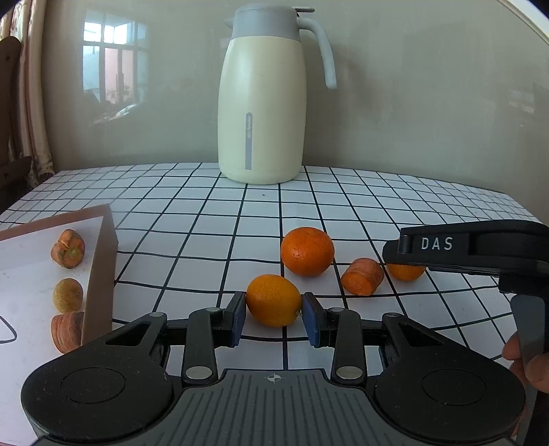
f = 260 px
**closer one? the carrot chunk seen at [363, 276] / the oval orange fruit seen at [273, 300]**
oval orange fruit

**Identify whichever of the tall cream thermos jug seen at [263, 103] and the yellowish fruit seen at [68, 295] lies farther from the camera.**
tall cream thermos jug

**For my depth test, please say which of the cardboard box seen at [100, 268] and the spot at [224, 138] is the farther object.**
spot at [224, 138]

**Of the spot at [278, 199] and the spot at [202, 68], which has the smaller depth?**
spot at [278, 199]

